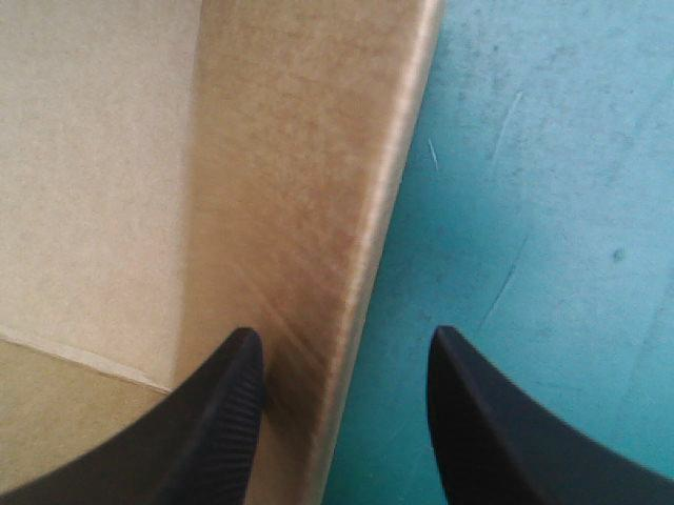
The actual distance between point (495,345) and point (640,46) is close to 11.8 centimeters.
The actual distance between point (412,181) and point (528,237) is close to 4.8 centimeters.
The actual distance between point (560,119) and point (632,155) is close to 2.7 centimeters.
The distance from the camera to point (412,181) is 20.1 centimeters.
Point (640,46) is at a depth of 17.9 centimeters.
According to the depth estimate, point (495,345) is 20.3 centimeters from the camera.
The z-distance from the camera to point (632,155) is 18.4 centimeters.
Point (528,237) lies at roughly 19.5 centimeters from the camera.
